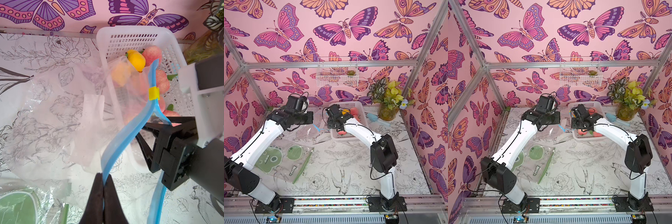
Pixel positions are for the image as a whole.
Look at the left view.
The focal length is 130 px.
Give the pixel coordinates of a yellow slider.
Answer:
[153,93]

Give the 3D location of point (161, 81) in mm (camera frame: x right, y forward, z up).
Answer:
(150, 396, 90)

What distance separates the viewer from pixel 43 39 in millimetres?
369

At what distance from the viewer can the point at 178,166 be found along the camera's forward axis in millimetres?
146

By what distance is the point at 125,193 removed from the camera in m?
0.36

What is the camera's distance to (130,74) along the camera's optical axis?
37.0 centimetres

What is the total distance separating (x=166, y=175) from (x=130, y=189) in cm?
24.5

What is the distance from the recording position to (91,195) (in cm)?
7.3

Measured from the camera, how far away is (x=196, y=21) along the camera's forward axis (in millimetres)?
537

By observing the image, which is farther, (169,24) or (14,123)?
(169,24)

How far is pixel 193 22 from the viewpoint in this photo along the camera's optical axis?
536 mm

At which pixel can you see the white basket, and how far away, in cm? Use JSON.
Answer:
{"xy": [132, 32], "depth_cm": 36.3}

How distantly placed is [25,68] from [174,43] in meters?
0.45

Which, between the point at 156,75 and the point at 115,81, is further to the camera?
the point at 156,75

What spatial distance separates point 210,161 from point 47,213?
0.34 m

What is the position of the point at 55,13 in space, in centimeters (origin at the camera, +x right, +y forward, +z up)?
(-16.8, 35.7, 27.3)

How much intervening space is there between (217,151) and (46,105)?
13.94 inches

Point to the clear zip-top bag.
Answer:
(51, 120)

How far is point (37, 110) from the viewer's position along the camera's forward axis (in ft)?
1.06

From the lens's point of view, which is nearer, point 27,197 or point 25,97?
point 27,197
